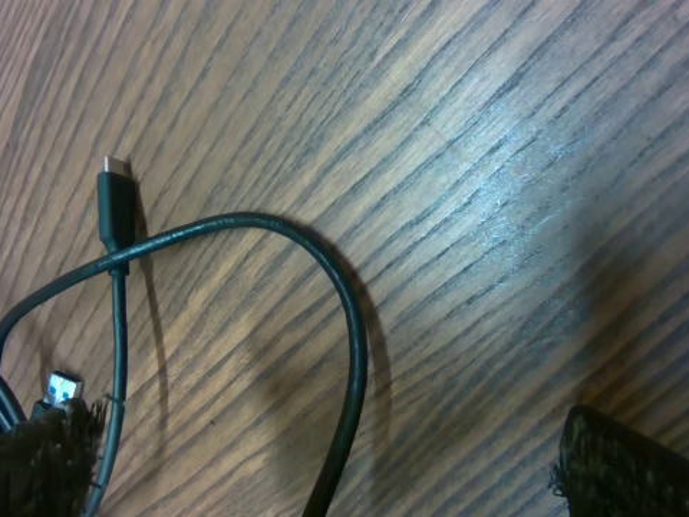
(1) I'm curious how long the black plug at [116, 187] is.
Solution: 3.2 centimetres
